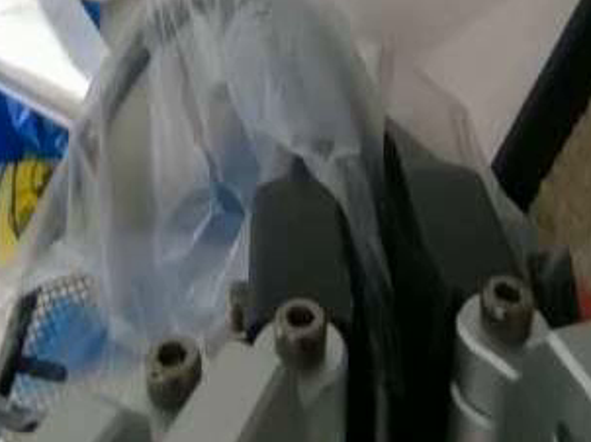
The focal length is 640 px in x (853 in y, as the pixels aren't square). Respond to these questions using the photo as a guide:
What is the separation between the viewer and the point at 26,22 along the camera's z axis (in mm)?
281

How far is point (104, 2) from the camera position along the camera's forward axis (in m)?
0.38

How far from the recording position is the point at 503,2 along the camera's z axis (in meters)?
0.45

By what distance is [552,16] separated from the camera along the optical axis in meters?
0.46

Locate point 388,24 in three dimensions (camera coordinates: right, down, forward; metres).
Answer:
(0.064, -0.103, 0.438)

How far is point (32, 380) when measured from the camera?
233mm

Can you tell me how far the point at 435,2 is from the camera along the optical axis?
0.44 metres

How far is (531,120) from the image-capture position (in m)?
0.50

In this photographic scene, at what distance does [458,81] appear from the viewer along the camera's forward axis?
18.60 inches

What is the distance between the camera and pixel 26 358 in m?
0.23
